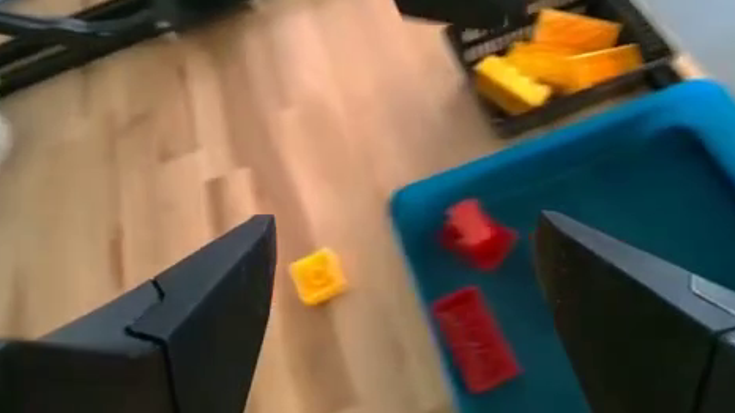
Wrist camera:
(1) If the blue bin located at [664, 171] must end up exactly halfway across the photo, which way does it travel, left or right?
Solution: left
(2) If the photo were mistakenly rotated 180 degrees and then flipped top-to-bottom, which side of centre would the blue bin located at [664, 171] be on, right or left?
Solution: left
